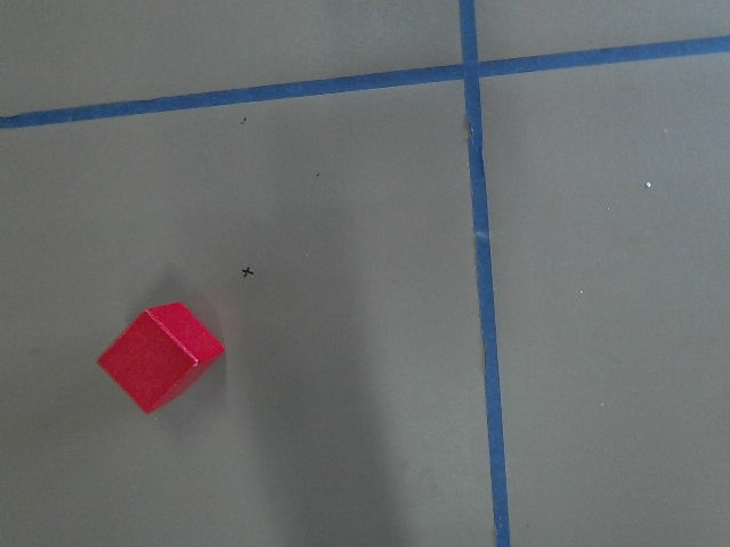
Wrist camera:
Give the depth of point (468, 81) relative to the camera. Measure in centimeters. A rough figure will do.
36 centimeters

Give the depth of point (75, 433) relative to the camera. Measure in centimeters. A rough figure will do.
39 centimeters

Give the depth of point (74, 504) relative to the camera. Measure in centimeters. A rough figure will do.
39 centimeters

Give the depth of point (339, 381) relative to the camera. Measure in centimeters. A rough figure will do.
37 centimeters

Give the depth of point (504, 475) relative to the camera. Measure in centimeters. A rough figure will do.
37 centimeters

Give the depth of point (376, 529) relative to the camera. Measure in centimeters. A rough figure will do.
38 centimeters

